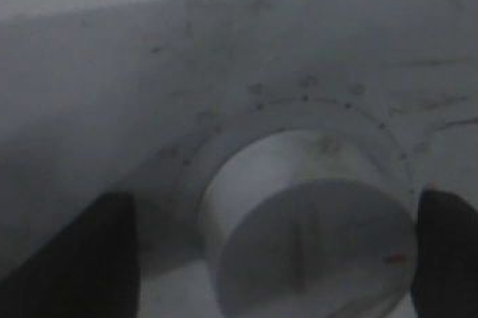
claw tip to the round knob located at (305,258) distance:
7 mm
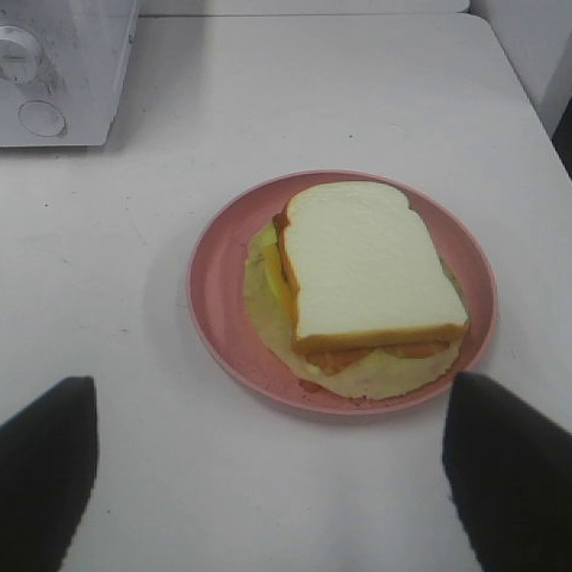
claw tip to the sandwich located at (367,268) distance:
273 mm
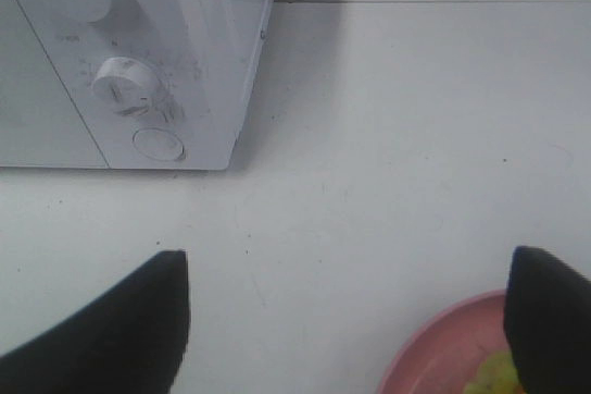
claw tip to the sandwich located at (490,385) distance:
216 mm
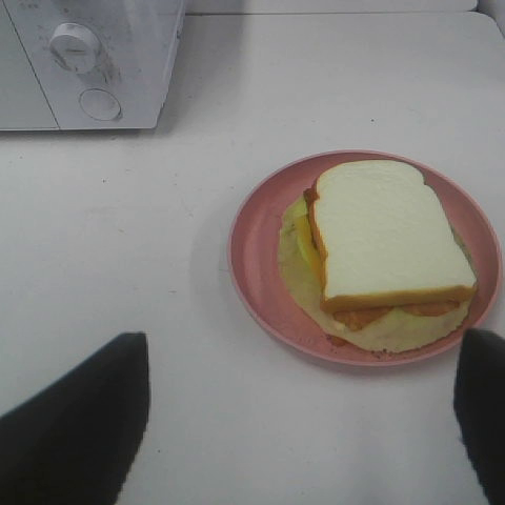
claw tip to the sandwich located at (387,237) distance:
273 mm
